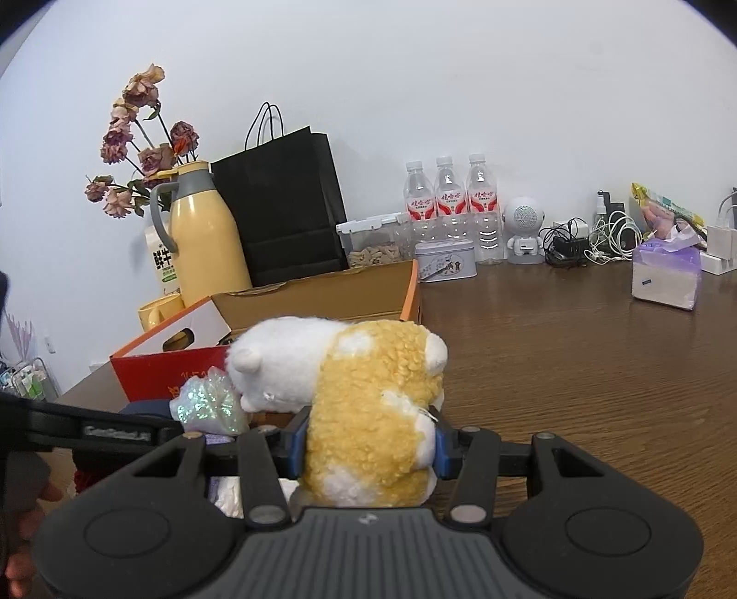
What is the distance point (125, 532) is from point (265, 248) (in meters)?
0.670

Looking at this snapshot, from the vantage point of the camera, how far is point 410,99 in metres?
0.584

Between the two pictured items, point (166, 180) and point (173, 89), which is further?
point (173, 89)

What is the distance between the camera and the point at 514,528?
0.163ft

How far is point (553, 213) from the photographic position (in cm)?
62.1

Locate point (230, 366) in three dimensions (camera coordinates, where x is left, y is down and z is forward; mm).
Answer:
(69, 17, 161)

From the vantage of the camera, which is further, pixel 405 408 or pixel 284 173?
pixel 284 173

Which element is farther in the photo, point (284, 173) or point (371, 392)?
point (284, 173)

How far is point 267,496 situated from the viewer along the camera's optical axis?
2.44 inches

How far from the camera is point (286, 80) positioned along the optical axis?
0.600 m

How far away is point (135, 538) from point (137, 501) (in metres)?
0.012

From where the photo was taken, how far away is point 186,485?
0.061 metres

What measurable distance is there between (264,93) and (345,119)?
0.695 feet

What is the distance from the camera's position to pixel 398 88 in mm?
578

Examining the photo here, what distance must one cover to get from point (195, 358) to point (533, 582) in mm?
293

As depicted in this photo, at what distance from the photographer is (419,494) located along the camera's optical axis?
105 millimetres

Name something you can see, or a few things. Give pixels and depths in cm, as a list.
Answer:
- white-and-yellow plush toy (369, 415): 11.0 cm

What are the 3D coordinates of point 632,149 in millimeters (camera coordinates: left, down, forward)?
(-590, -413, 513)
